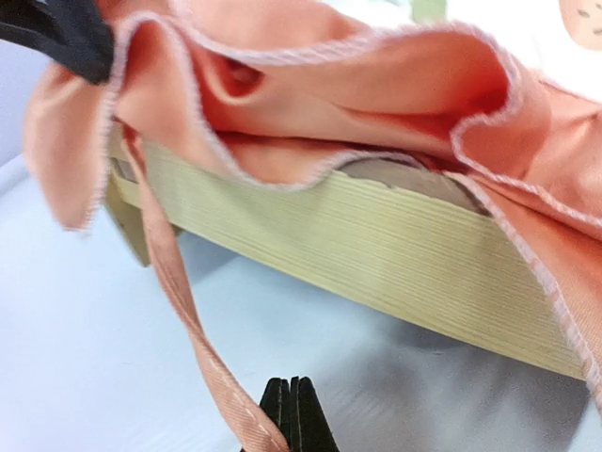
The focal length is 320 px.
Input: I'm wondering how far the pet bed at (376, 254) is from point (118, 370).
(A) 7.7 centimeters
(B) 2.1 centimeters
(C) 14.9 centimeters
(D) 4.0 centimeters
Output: C
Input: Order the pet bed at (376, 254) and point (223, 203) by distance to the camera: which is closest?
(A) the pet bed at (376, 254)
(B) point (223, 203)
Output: A
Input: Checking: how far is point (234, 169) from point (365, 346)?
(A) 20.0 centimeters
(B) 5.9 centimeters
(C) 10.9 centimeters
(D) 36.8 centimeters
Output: C
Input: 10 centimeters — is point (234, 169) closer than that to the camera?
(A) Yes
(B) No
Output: A
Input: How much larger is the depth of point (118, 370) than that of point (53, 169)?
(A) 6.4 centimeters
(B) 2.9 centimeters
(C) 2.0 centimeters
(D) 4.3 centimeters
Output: A
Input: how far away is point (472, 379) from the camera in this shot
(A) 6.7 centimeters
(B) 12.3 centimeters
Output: B
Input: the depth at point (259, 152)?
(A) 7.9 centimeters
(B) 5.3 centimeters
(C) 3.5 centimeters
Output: A
